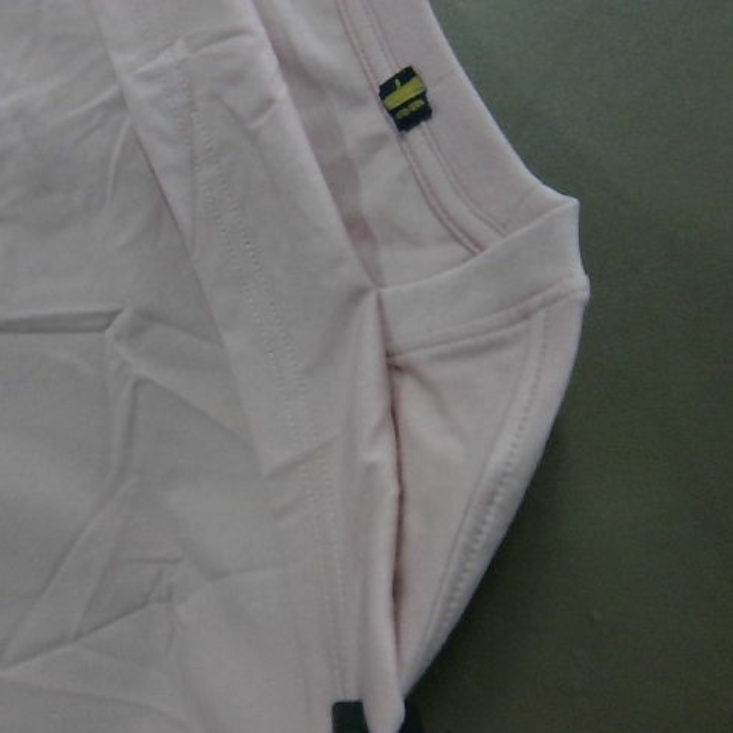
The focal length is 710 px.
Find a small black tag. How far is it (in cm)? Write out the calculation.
Location: (402, 95)
Opposite edges: (393, 76), (420, 121)
Size in the image = sqrt((420 - 393)**2 + (121 - 76)**2) = 52 px
Physical size ~ 1.6 cm
Depth = focal length * physical size / size in the image = 710 * 1.6 / 52 = 21.8 cm
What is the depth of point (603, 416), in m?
0.204
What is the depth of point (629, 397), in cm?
20.2
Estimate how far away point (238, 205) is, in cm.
21.2
